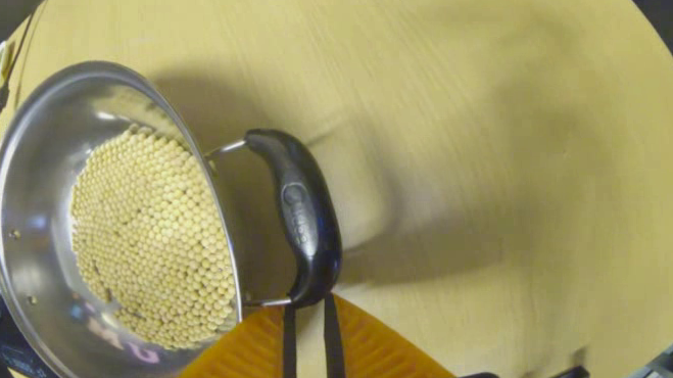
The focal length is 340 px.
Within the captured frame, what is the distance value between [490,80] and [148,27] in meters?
0.292

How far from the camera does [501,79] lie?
0.577 feet

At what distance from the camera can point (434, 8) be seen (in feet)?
0.608

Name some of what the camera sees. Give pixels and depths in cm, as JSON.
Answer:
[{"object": "pot", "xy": [47, 202], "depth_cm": 22.2}]

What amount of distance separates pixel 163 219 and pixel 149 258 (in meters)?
0.040

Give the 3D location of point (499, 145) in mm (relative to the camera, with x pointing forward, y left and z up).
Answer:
(175, -97, 27)

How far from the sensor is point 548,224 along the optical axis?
167 mm

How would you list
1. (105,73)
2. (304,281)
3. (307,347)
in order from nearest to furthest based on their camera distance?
(304,281)
(105,73)
(307,347)

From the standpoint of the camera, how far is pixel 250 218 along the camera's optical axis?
204 mm

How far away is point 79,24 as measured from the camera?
263mm

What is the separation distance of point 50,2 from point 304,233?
607 mm

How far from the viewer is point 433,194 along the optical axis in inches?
7.17

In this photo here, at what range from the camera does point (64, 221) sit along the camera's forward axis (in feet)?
0.768

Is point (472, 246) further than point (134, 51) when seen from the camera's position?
No

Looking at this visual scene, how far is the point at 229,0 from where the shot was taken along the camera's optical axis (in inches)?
8.55

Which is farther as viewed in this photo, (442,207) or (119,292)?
(119,292)

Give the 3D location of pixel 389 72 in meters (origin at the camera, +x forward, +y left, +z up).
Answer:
(0.190, -0.034, 0.081)

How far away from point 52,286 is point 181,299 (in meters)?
0.164
